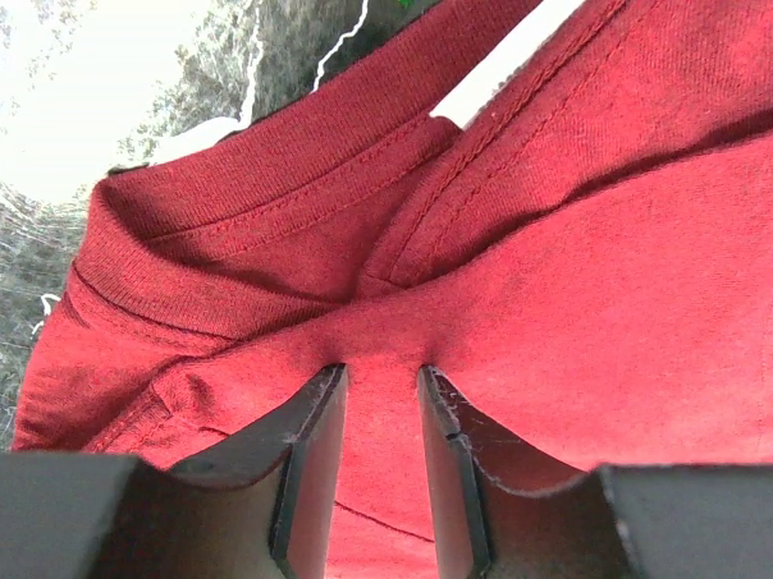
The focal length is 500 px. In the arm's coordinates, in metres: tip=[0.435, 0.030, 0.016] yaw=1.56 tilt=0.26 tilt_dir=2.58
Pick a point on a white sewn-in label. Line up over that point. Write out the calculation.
White sewn-in label: at (527, 37)
Where the gripper would land: (378, 367)
Offset right in the image ≈ 0.031 m
Offset up in the image ≈ 0.089 m
Image right, in the arm's axes = (cos(yaw), sin(yaw)) = (cos(1.56), sin(1.56)) = (0.011, 1.000)
Image up, in the arm's axes = (-sin(yaw), cos(yaw)) = (-1.000, 0.011)
Move = offset right · image right + offset up · image up = 0.031 · (0.011, 1.000) + 0.089 · (-1.000, 0.011) = (-0.089, 0.032) m
New position = tip + move = (0.435, 0.030) + (-0.089, 0.032) = (0.346, 0.062) m
Distance to move = √((-0.089)² + 0.032²) = 0.095 m
Lined up to begin with (within 0.02 m)? 0.095 ≥ 0.02, so no
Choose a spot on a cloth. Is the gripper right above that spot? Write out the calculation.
Cloth: at (581, 252)
Where the gripper would land: (378, 367)
Offset right in the image ≈ 0.057 m
Offset up in the image ≈ 0.037 m
Image right, in the arm's axes = (cos(yaw), sin(yaw)) = (cos(1.56), sin(1.56)) = (0.011, 1.000)
Image up, in the arm's axes = (-sin(yaw), cos(yaw)) = (-1.000, 0.011)
Move = offset right · image right + offset up · image up = 0.057 · (0.011, 1.000) + 0.037 · (-1.000, 0.011) = (-0.036, 0.057) m
New position = tip + move = (0.435, 0.030) + (-0.036, 0.057) = (0.399, 0.087) m
Distance to move = √((-0.036)² + 0.057²) = 0.067 m
Lined up (within 0.02 m)? 0.067 ≥ 0.02, so no
